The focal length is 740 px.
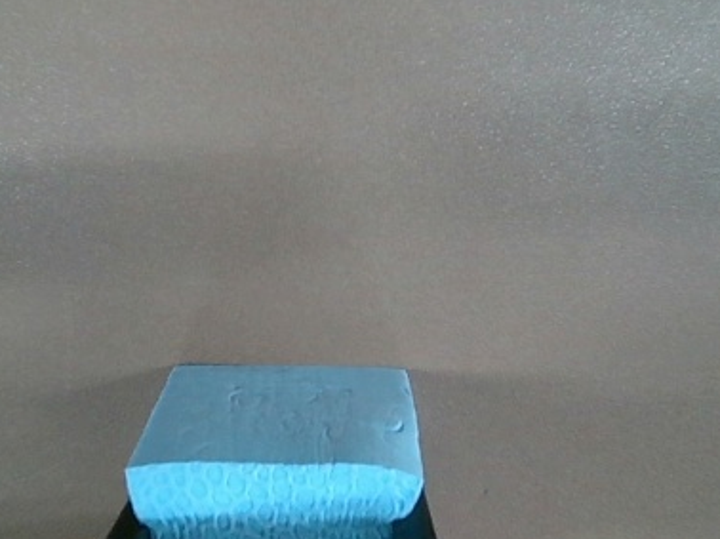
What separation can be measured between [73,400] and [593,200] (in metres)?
0.144

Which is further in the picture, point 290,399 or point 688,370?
point 688,370

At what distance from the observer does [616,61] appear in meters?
0.181

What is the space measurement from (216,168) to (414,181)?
0.050 metres

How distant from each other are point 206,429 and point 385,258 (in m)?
0.063

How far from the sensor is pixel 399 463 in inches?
5.63

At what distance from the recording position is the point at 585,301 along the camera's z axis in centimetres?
19.2

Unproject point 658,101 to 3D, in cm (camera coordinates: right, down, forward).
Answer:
(7.3, -4.1, 18.3)

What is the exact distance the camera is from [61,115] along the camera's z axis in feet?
0.588

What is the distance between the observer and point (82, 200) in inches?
7.21

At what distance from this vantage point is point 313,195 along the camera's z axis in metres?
0.185

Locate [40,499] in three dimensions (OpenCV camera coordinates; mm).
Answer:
(-86, 62, 196)

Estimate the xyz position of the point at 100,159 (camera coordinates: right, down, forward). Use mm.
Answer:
(-65, -28, 181)

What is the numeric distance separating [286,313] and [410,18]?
3.14 inches

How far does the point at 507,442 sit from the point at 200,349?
84 millimetres

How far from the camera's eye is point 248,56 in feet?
0.585

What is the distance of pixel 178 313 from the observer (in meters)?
0.189

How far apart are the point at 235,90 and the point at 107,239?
50mm

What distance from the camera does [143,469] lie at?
0.444 feet
